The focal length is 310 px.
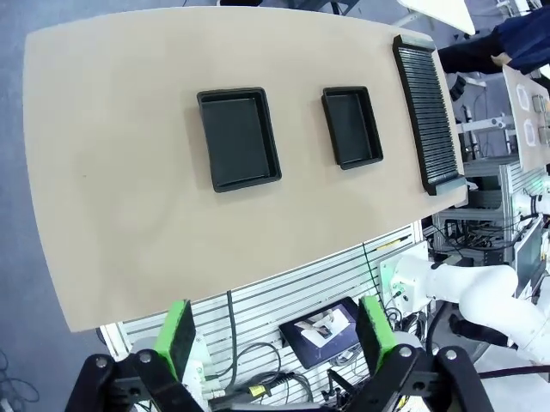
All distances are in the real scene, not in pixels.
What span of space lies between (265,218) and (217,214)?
0.099 m

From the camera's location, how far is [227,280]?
1.955 ft

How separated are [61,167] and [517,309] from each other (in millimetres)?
1013

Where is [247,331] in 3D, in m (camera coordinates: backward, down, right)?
(-0.768, 0.320, -0.071)

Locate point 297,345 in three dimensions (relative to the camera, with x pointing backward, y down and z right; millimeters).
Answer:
(-749, 351, 59)

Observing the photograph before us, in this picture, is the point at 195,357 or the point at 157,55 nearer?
the point at 157,55

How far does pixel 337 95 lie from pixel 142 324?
719 millimetres

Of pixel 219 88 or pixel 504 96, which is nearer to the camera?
pixel 219 88

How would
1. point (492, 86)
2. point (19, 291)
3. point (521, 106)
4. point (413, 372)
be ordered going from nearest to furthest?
point (413, 372) < point (19, 291) < point (521, 106) < point (492, 86)

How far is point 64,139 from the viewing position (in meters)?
0.453

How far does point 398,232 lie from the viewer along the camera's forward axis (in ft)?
3.222

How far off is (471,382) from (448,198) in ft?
3.162

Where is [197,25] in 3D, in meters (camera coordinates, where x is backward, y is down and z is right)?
(-0.547, -0.382, -0.161)

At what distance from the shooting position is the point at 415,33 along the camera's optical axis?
83.0 centimetres

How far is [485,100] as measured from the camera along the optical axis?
2709 mm

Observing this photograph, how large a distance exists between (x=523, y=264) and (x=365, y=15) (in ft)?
6.873

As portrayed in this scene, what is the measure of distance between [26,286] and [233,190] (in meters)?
1.262

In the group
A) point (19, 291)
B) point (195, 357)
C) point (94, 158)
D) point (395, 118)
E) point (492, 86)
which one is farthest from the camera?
point (492, 86)

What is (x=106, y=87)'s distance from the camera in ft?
1.577

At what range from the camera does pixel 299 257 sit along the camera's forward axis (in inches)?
26.12

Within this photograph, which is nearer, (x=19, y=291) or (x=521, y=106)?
(x=19, y=291)

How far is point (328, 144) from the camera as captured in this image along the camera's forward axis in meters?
0.689

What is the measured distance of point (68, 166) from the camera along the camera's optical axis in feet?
1.509
